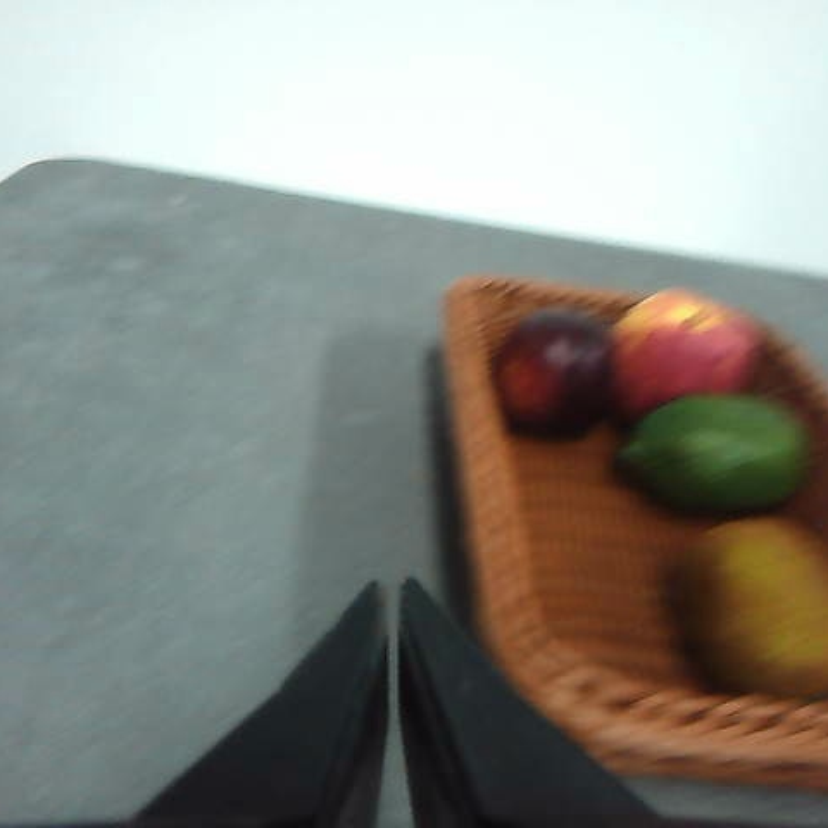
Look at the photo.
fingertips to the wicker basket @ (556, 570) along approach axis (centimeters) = 18
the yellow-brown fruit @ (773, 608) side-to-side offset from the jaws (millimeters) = 127 to the right
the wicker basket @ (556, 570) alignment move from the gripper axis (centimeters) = 7 to the right, 10 down
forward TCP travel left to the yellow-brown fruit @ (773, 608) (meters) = 0.12
